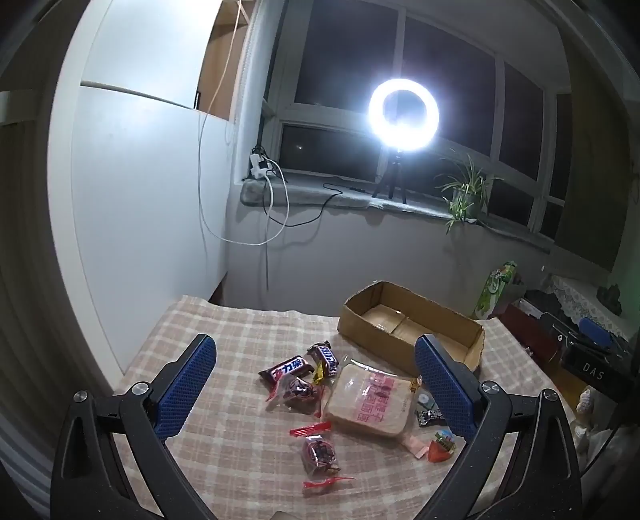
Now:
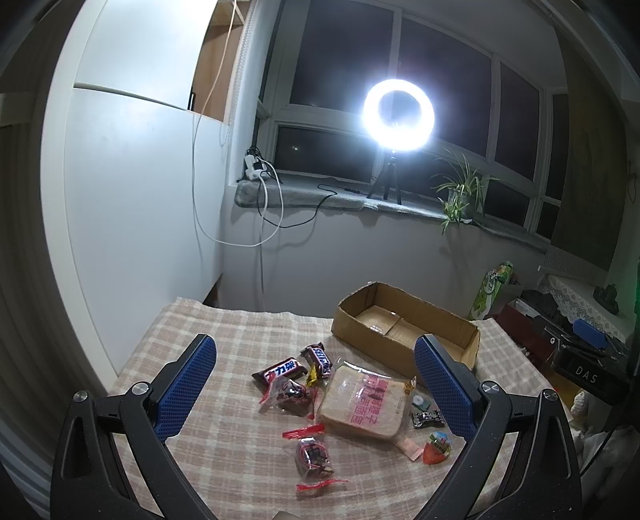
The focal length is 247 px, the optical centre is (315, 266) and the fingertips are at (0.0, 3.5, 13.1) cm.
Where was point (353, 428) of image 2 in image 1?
[359, 426]
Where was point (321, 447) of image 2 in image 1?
[328, 444]
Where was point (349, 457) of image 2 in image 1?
[354, 455]
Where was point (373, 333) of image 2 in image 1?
[379, 331]
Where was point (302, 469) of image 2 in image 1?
[309, 467]
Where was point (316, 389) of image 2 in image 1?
[322, 386]
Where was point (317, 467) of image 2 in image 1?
[324, 464]
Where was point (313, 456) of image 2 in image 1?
[320, 454]
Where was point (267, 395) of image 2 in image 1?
[274, 393]
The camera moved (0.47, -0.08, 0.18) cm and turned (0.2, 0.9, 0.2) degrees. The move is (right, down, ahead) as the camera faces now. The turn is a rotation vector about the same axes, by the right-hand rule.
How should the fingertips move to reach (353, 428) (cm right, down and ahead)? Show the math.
Match in image 1: (359, 426)
Lens distortion: too large to triangulate
Depth by eye ≈ 24.2 cm
Right of the camera ≈ 4.4 cm
Down from the camera ≈ 19.2 cm
From the fingertips = (right, down, depth) - fingertips = (4.4, 19.2, 24.2) - (0.0, 3.5, 13.1) = (4.4, 15.7, 11.1) cm
Would closing now pinch that exact spot? no
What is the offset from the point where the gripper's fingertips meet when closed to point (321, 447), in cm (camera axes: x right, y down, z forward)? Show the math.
Match in image 1: (328, 444)
Lens distortion: too large to triangulate
Depth by eye ≈ 21.1 cm
Right of the camera ≈ 0.7 cm
Down from the camera ≈ 19.3 cm
From the fingertips = (right, down, depth) - fingertips = (0.7, 19.3, 21.1) - (0.0, 3.5, 13.1) = (0.7, 15.8, 8.0) cm
Would closing now pinch that exact spot? no
